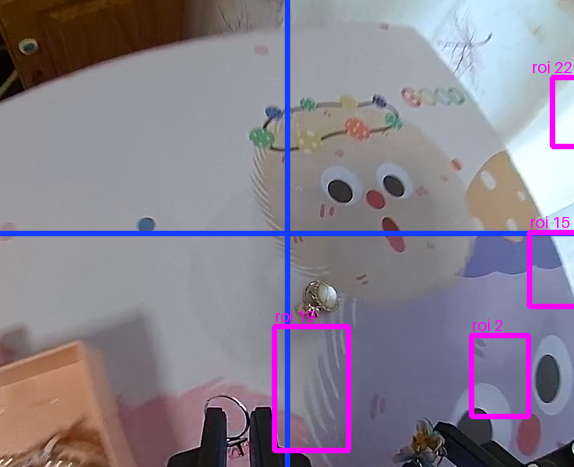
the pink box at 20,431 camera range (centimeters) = 15.7
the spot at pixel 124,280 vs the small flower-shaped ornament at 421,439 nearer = small flower-shaped ornament at 421,439
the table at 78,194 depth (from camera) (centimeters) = 21.9
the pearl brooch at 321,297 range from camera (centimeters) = 23.1
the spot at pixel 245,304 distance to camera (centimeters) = 22.0
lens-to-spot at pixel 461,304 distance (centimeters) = 26.1
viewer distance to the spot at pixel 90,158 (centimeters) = 23.1
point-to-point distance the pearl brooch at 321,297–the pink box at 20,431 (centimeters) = 19.1
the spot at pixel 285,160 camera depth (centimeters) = 26.5
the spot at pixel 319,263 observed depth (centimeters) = 24.2
